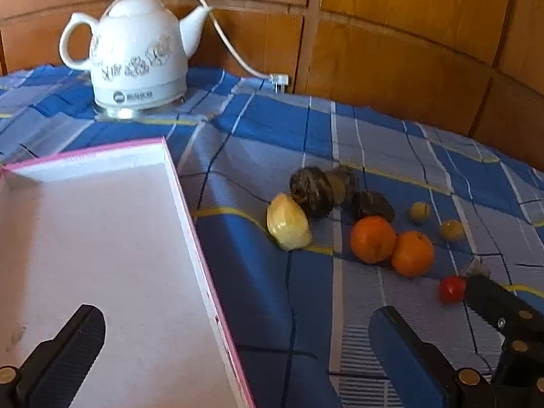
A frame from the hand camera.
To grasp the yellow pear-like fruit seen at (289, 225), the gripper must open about 3.3cm.
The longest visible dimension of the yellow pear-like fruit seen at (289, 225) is 4.6cm.
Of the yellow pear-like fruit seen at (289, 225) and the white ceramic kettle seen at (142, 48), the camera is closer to the yellow pear-like fruit.
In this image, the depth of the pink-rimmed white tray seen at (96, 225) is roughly 26.2cm.
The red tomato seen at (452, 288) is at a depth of 22.0cm.
